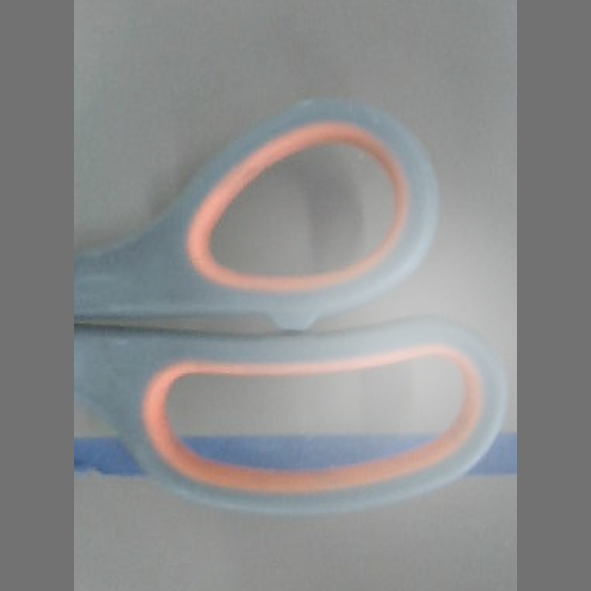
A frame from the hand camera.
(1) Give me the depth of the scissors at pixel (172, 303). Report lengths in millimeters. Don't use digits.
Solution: one hundred thirty-six millimetres
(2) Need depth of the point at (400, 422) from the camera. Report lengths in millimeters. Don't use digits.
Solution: one hundred sixty-nine millimetres
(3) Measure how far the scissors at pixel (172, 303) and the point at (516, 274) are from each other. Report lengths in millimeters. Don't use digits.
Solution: seventy-seven millimetres
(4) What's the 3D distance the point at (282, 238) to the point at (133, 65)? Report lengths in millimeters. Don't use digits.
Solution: fifty-two millimetres
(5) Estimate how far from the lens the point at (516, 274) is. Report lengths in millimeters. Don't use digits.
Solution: one hundred sixty-two millimetres
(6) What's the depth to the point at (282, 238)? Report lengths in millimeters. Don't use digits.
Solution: one hundred sixty-five millimetres
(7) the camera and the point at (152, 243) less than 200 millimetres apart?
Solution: yep
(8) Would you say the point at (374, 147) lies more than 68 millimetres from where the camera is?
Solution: yep
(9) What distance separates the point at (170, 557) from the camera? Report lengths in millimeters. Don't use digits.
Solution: one hundred seventy-nine millimetres
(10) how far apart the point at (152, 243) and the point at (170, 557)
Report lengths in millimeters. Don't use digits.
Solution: eighty-six millimetres
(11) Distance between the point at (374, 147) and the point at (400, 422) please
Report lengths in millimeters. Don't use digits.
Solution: sixty-five millimetres
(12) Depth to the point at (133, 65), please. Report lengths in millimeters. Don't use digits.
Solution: one hundred sixty-two millimetres
